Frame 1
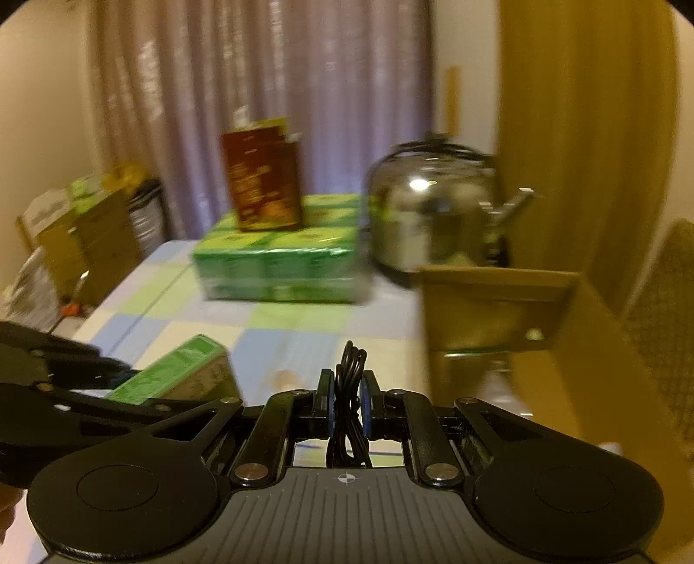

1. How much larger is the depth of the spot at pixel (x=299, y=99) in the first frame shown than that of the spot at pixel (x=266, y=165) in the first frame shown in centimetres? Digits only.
76.8
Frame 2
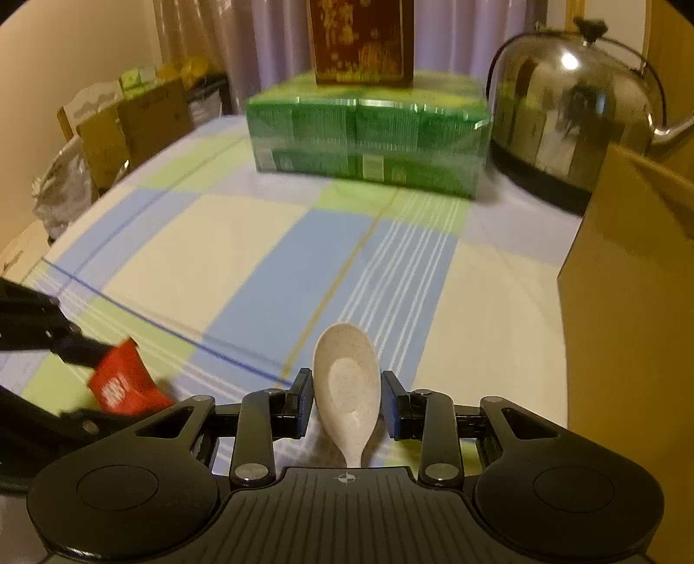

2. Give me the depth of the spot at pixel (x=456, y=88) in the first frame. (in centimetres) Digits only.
73.4
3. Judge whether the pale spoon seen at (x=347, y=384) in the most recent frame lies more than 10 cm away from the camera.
yes
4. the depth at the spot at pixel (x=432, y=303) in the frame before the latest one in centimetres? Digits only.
36.8
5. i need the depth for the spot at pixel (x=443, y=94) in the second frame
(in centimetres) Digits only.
29.1
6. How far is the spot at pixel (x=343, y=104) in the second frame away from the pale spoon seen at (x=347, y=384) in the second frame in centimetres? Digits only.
26.8
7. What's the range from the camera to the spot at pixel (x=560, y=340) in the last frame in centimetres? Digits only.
19.8
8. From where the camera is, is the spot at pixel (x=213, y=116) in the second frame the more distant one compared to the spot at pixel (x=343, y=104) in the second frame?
yes
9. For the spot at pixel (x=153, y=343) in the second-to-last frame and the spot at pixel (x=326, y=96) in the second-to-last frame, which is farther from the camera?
spot at pixel (x=326, y=96) in the second-to-last frame
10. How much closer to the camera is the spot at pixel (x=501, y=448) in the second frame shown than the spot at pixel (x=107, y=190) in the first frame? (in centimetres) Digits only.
103.6
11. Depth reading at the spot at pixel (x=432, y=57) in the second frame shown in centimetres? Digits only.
95.7
